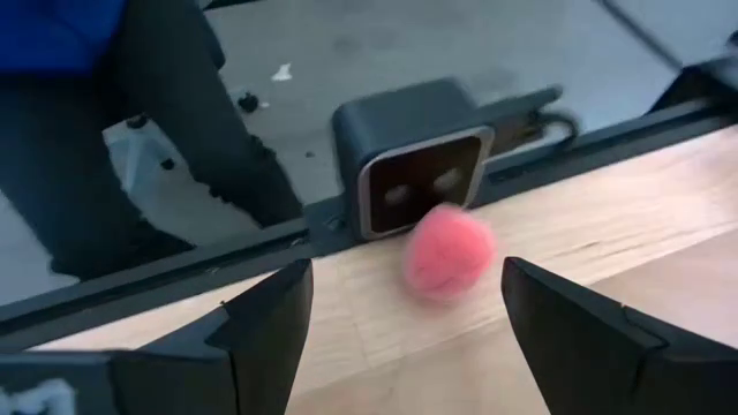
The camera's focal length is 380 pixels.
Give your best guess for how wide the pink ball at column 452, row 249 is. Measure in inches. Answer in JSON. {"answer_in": 1.0}
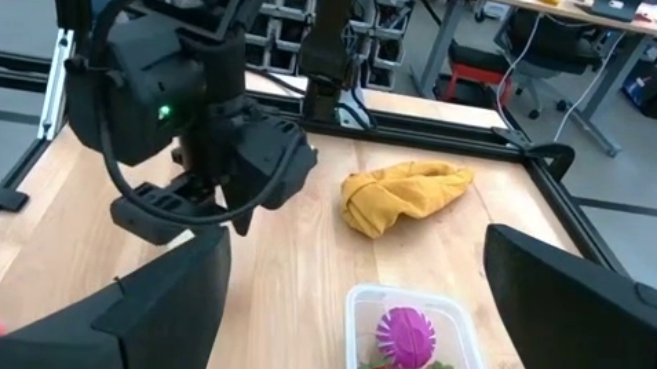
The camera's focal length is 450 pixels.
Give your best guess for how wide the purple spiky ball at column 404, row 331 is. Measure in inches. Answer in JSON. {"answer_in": 2.1}
